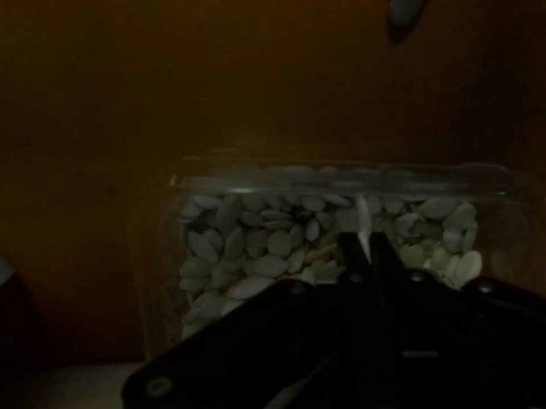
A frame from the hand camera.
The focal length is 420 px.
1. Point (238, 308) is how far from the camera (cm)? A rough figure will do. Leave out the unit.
11
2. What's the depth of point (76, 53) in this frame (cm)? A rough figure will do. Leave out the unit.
21
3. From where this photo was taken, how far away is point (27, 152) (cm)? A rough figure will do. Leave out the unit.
23
